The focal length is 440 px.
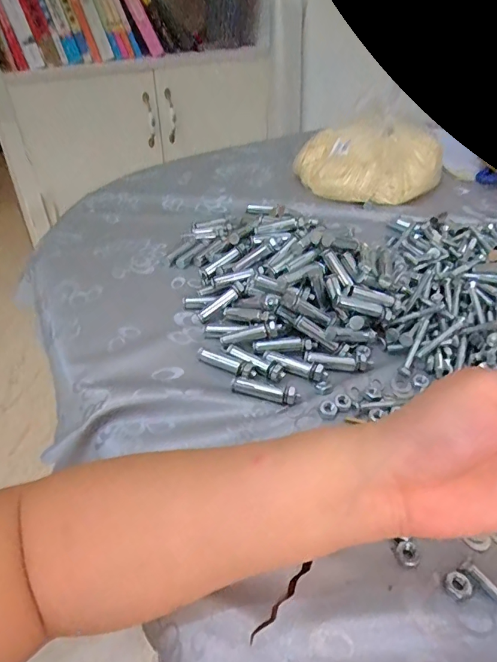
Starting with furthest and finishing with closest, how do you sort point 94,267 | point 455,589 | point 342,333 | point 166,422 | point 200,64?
1. point 200,64
2. point 94,267
3. point 342,333
4. point 166,422
5. point 455,589

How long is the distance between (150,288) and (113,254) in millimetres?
84

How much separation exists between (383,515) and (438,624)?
9.1 centimetres

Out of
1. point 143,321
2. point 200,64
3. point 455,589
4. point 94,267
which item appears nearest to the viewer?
point 455,589

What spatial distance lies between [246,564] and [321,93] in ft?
4.871

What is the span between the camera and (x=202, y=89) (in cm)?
125.6

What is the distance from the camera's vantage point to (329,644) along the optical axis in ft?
0.725

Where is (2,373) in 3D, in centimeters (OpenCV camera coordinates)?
(-75.6, 13.0, 134.1)

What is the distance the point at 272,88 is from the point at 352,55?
268mm

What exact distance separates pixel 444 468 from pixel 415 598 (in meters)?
0.106

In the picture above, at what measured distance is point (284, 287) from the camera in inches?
15.11

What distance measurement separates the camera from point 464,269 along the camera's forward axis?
411 millimetres

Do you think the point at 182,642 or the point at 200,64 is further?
the point at 200,64

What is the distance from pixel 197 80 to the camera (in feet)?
4.034

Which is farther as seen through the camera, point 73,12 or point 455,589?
point 73,12

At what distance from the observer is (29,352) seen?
1.319 m

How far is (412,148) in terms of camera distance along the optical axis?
602 millimetres

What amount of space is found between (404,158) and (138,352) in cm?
45.0

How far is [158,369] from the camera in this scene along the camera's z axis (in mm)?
363

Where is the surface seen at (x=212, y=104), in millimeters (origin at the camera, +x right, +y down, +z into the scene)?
(-108, -673, 1298)

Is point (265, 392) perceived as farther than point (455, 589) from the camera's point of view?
Yes

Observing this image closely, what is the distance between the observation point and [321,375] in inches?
13.75

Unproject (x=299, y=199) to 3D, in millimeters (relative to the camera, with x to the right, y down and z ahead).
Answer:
(70, -181, 602)
